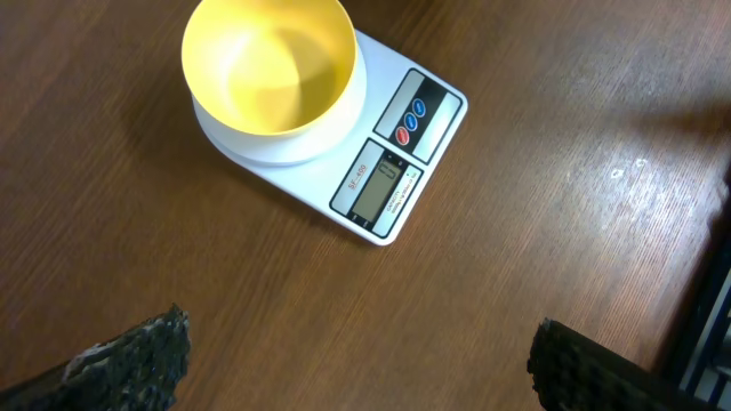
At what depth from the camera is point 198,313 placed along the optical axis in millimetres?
312

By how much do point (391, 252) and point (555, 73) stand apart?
231 mm

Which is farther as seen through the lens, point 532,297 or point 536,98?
point 536,98

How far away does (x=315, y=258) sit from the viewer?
1.052 feet

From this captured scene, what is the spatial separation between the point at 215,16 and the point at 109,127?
6.00 inches

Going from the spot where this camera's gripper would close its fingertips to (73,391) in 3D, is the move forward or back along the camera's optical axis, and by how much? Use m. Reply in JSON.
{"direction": "back", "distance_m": 0.036}

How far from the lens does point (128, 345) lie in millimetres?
73

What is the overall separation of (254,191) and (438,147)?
0.17m

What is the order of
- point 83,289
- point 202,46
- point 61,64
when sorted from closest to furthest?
point 202,46 < point 83,289 < point 61,64

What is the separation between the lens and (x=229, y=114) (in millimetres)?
278

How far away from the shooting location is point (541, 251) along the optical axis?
1.076ft

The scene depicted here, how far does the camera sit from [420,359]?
31.3 cm

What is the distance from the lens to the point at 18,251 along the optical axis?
0.31 m

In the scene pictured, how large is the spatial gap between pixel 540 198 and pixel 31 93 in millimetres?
469

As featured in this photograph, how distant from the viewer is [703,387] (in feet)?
1.01

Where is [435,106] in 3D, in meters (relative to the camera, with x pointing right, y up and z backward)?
(0.060, 0.087, -0.322)

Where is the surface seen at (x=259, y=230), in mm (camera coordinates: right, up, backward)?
(-92, -21, -322)

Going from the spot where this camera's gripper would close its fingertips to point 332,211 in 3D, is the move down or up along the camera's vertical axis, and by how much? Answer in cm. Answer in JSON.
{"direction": "up", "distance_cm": 2.9}

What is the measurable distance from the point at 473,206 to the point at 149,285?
0.949 feet

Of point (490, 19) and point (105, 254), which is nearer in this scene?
point (105, 254)

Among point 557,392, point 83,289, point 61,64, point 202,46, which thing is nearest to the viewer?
point 557,392

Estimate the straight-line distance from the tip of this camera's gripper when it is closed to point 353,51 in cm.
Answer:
21.5

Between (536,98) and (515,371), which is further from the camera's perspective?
(536,98)

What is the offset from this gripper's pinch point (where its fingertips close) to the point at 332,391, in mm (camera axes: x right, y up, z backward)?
(-27, -120, -212)

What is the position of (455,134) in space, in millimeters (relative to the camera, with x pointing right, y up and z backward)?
(81, 66, -338)

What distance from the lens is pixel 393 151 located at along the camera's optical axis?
0.31 m

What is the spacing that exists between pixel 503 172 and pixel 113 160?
1.143ft
